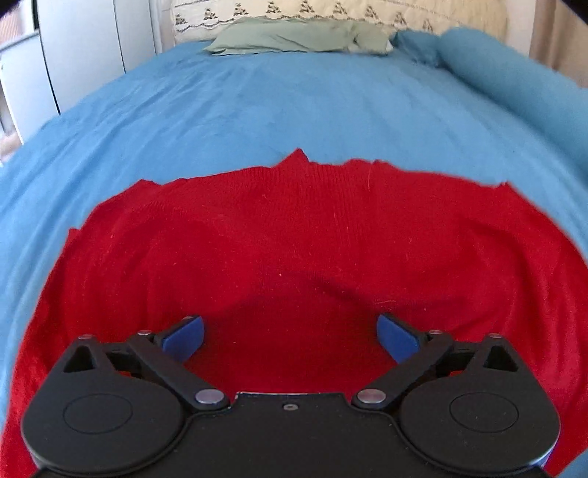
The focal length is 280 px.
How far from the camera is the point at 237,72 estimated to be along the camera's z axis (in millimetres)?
511

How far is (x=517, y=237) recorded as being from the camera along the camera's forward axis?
0.169 metres

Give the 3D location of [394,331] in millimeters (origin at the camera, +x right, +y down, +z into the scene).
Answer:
(48, 37, 114)

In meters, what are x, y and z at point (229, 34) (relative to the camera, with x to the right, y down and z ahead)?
(-0.222, -0.797, 0.747)

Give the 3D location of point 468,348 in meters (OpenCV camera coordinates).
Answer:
(0.064, 0.035, 0.079)

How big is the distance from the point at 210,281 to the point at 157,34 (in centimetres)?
165.5

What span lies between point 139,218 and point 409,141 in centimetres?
29.4

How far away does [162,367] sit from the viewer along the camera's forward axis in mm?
70

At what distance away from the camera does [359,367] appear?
4.90 inches

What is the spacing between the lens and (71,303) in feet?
0.424

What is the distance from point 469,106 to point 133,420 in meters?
0.667

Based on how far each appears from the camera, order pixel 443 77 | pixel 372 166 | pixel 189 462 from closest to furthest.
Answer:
pixel 189 462 < pixel 372 166 < pixel 443 77

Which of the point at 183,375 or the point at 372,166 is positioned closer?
the point at 183,375

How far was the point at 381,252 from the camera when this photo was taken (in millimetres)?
167

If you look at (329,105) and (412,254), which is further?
(329,105)

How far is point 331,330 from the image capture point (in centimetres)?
13.5

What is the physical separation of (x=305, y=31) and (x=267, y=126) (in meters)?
0.750

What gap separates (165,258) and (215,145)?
0.524 ft

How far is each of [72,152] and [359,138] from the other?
1.331 ft

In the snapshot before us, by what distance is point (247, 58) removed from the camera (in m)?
0.650

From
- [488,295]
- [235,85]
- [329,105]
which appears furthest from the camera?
[235,85]

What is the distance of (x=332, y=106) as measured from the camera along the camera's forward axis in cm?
34.8

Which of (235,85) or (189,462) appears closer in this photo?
(189,462)
